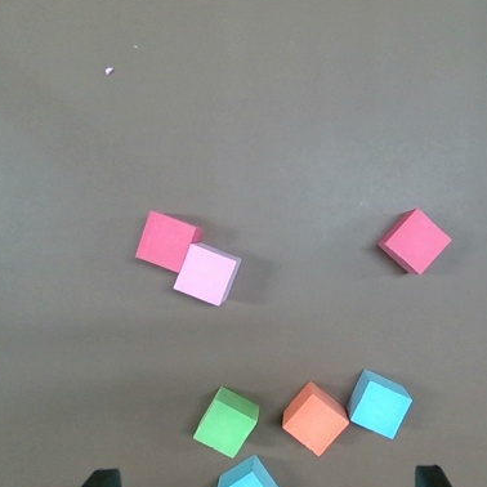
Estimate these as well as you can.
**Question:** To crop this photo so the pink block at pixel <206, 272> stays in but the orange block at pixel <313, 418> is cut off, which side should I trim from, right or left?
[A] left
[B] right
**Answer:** [B] right

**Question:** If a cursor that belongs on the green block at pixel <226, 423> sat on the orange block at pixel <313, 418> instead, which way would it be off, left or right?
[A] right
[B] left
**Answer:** [A] right

